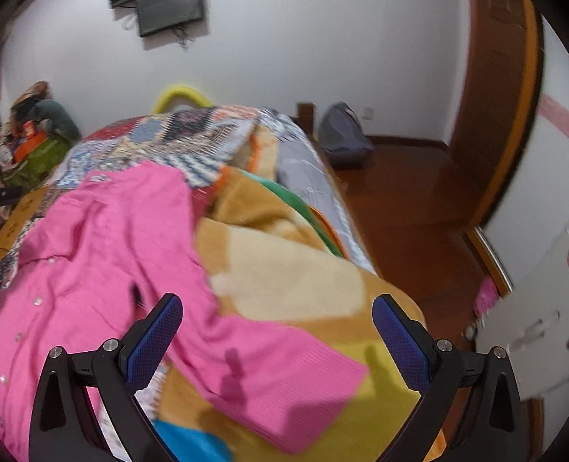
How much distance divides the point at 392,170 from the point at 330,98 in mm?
642

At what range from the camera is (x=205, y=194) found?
10.44 inches

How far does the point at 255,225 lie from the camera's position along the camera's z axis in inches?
10.82

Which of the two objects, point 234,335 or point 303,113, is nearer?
point 234,335

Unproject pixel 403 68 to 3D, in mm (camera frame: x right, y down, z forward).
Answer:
(881, -1184, 1178)

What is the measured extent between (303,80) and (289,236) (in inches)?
54.10

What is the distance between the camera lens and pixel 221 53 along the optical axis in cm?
101.8

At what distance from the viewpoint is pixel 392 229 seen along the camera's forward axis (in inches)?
40.09

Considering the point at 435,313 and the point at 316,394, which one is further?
the point at 435,313

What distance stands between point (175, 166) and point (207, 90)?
119.2 centimetres

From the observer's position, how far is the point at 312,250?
218 mm

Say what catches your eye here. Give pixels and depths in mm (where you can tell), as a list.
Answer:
- cardigan (109, 248): 208 mm
- wooden door (502, 111)
- yellow hoop (180, 94)
- yellow-tan blanket (283, 270): 206 mm
- wooden floor (413, 196): 1207 mm
- grey bag (343, 133): 1234 mm

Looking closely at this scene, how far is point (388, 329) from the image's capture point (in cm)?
9.0

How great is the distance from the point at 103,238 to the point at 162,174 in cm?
13.8

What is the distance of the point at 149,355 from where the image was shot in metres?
0.07

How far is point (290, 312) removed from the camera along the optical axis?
0.615 feet

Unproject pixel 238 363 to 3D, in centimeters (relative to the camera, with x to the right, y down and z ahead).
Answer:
(-3.6, 10.7, 15.9)

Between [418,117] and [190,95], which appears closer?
[190,95]
